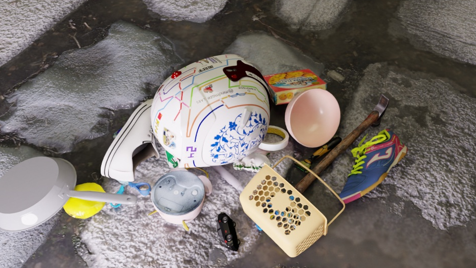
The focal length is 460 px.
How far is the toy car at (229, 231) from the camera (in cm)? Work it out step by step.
Endpoints: (222, 212), (232, 250)
Physical span ≈ 8.5 cm
Span in the image = √((232 - 222)² + (250 - 212)²) = 39 px
Distance from the camera = focal length × physical span / span in the image = 460 × 8.5 / 39 = 100.3 cm
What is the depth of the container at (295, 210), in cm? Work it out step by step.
Endpoints: (260, 169), (326, 234)
Physical span ≈ 20.1 cm
Span in the image = √((326 - 260)² + (234 - 169)²) = 93 px
Distance from the camera = focal length × physical span / span in the image = 460 × 20.1 / 93 = 99.4 cm
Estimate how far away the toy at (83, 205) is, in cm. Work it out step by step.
Endpoints: (64, 204), (105, 204)
Physical span ≈ 9.1 cm
Span in the image = 105 - 64 = 41 px
Distance from the camera = focal length × physical span / span in the image = 460 × 9.1 / 41 = 102.1 cm
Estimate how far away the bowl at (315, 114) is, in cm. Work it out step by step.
Endpoints: (312, 88), (312, 147)
Physical span ≈ 15.0 cm
Span in the image = 147 - 88 = 59 px
Distance from the camera = focal length × physical span / span in the image = 460 × 15.0 / 59 = 116.9 cm
